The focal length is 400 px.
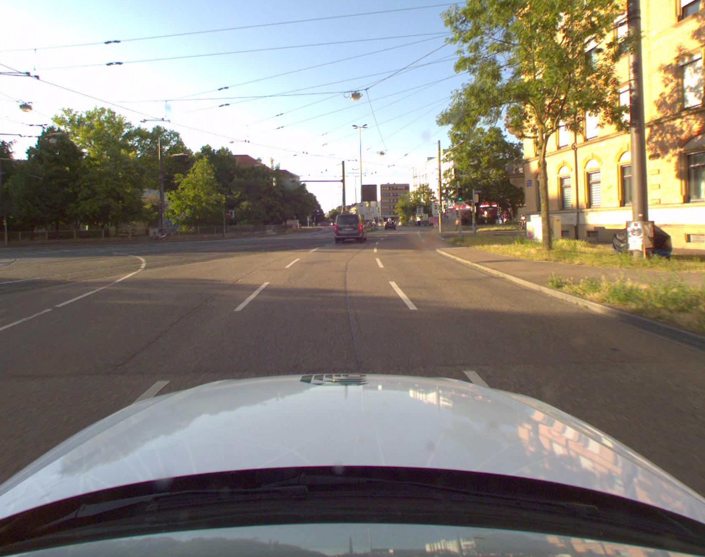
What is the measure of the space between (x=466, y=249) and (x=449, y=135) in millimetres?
4948

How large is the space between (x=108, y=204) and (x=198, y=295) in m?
39.7

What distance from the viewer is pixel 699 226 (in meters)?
15.7

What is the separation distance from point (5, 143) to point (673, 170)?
8721 centimetres

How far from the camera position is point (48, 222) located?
38.5 metres

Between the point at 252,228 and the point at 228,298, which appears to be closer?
the point at 228,298

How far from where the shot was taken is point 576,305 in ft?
23.7

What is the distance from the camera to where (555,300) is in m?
7.60

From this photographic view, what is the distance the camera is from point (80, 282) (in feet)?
32.4

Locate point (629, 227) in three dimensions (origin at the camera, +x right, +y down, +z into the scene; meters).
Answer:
(8.35, -1.58, 12.68)

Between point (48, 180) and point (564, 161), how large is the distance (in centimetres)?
4551

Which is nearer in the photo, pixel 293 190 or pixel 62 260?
pixel 62 260

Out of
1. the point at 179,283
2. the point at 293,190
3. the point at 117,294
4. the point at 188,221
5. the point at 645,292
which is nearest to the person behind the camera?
the point at 645,292

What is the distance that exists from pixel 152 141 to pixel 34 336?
7886 centimetres

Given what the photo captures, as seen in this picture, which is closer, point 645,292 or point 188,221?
point 645,292

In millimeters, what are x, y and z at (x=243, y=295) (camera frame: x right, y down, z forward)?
(-2215, 319, 8117)

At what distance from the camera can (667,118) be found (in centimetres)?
1621

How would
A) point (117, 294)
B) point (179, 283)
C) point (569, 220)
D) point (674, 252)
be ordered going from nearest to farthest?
1. point (117, 294)
2. point (179, 283)
3. point (674, 252)
4. point (569, 220)

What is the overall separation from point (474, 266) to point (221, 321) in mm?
8709

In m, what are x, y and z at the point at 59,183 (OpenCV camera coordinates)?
(-29.22, -9.19, 37.33)

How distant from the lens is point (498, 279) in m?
9.71

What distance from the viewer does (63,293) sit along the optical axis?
8351mm

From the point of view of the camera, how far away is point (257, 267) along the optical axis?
1250 cm
